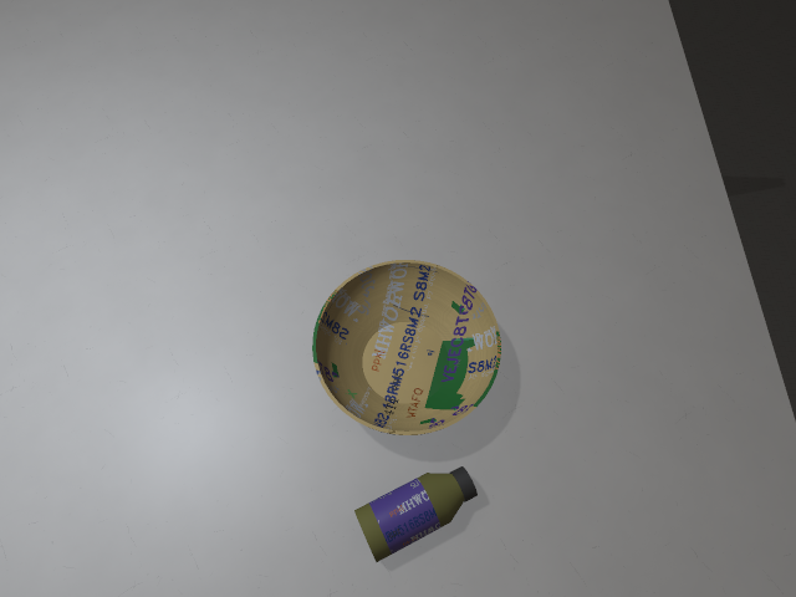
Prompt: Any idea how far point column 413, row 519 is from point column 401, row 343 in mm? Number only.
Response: 190

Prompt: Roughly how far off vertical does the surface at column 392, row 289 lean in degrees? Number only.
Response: 38

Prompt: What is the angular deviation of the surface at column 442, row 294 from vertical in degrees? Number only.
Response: 36

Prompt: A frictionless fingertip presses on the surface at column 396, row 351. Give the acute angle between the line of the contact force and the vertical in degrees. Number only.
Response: 0

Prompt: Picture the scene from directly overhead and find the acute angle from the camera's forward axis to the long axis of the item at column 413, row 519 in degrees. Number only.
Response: 63

